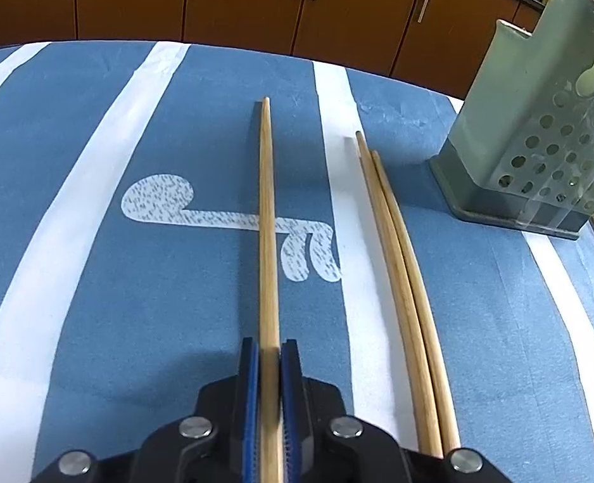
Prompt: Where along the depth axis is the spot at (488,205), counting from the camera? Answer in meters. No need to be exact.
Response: approx. 0.21 m

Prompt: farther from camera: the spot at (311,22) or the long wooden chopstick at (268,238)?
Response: the spot at (311,22)

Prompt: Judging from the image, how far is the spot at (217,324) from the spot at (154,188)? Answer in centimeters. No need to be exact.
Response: approx. 8 cm

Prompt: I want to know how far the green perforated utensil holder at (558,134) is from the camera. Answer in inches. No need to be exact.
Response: approx. 7 in

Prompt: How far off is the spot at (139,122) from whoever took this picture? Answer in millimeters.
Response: approx. 206 mm

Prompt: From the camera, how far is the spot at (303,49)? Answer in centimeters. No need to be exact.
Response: approx. 125 cm

